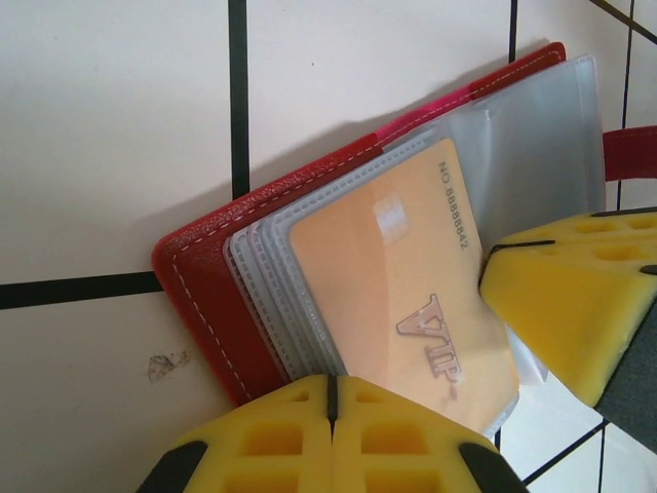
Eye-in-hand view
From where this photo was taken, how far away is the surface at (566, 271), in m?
approx. 0.094 metres
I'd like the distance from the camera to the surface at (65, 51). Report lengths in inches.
approx. 2.6 inches
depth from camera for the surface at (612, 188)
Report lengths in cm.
approx. 19.3 centimetres
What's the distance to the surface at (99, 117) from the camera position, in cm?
approx. 6.9 centimetres
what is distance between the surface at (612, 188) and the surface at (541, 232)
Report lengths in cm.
approx. 11.0 centimetres
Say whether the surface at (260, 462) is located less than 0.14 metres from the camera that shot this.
yes
